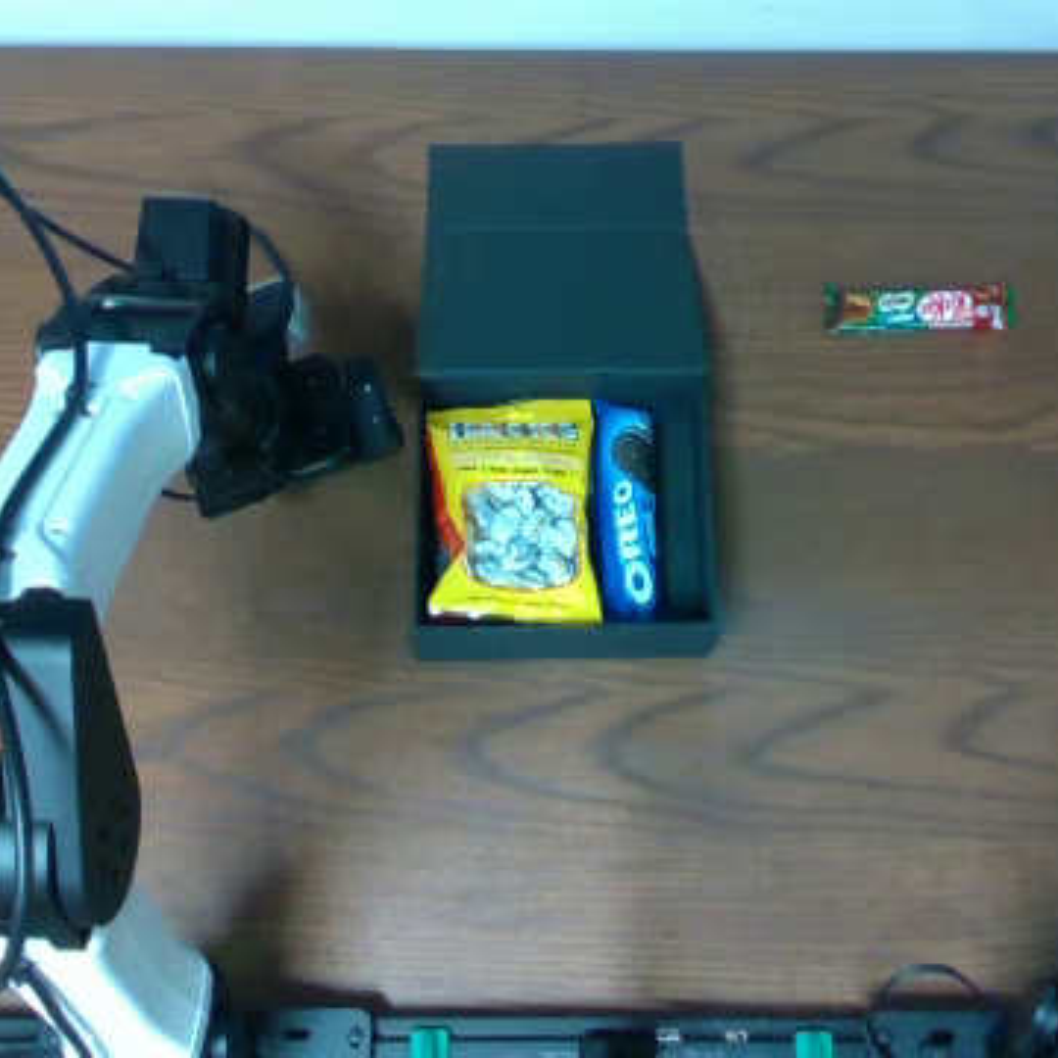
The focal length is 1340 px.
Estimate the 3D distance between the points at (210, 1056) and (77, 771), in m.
0.300
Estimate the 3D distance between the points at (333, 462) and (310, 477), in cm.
2.4
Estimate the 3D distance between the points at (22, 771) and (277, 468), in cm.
35.8
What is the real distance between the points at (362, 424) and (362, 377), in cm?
3.2
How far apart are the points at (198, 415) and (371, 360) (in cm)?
19.9
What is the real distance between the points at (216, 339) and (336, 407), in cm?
15.5
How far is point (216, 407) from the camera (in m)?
0.664
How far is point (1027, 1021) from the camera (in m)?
0.714
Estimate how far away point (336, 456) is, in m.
0.786
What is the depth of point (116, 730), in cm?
49.4
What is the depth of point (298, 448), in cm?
79.3
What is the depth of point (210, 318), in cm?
64.9
